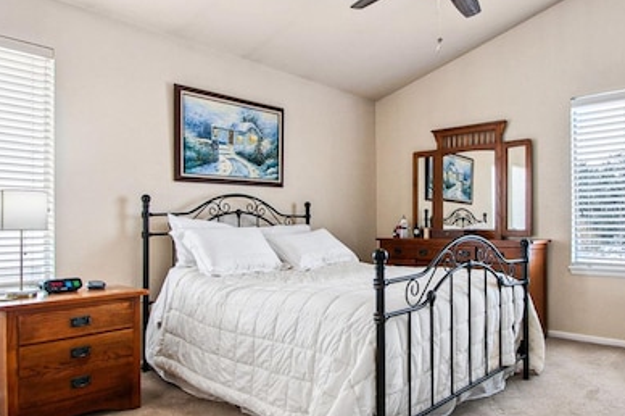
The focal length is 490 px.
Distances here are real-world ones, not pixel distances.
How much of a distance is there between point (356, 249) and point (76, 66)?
307 cm

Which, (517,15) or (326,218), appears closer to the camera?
(517,15)

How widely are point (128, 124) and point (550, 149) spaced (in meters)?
3.44

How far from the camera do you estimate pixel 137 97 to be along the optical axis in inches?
150

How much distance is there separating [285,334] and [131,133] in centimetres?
215

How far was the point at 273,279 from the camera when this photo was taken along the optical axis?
3071mm

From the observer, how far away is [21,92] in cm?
337

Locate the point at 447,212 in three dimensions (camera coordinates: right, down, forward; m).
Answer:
(1.39, 0.04, 4.84)

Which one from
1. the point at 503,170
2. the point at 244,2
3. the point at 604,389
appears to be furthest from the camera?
the point at 503,170

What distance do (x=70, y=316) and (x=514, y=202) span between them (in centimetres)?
354

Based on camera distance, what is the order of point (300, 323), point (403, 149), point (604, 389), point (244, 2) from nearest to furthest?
point (300, 323)
point (604, 389)
point (244, 2)
point (403, 149)

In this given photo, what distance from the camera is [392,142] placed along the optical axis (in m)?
5.44

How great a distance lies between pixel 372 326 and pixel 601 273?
285cm

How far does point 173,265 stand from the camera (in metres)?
3.94

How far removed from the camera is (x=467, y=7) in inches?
108

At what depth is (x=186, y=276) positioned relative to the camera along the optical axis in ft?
10.9

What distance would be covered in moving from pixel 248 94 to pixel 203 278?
75.0 inches

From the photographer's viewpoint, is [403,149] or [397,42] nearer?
[397,42]

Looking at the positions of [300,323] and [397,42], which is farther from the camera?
[397,42]

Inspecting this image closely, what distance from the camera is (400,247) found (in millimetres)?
4745

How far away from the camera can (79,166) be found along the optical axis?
11.6 feet

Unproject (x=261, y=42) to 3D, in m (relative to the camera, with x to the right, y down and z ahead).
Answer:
(-0.39, -1.36, 4.20)

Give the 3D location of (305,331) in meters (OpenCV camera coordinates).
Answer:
(-0.02, 0.57, 2.25)
